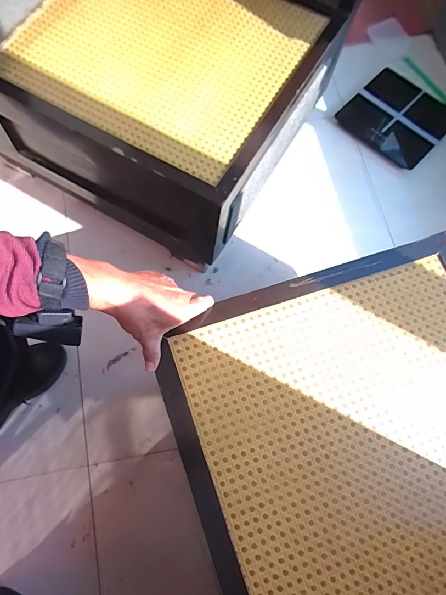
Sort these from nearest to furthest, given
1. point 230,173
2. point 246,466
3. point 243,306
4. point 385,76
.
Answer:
point 246,466, point 243,306, point 230,173, point 385,76

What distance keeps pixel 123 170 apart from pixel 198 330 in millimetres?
340

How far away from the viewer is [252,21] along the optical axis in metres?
0.724

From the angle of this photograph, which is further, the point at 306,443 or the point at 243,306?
the point at 243,306

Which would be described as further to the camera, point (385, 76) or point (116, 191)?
point (385, 76)

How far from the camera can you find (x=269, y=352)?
1.630 feet

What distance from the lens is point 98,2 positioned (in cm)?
72.0

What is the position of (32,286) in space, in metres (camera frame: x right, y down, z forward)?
(-0.193, -0.010, 0.342)

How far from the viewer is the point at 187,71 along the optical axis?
2.219ft

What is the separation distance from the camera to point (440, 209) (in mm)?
981

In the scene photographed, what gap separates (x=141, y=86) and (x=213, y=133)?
0.536 feet

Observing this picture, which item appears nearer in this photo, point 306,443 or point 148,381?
point 306,443

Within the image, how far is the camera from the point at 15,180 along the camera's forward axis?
2.991 feet

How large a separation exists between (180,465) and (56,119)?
0.676 meters

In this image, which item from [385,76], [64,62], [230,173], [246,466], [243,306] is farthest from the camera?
[385,76]

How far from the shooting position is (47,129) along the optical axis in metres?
0.647

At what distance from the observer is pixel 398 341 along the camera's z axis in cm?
51.8

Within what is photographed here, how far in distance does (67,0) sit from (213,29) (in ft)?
0.919

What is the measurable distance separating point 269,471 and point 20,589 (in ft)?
1.824

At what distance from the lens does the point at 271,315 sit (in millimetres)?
516

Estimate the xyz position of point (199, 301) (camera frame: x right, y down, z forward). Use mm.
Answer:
(-34, 8, 474)

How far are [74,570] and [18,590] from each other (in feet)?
0.333

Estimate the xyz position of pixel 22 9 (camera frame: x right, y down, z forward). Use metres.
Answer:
(-0.346, -0.486, 0.633)
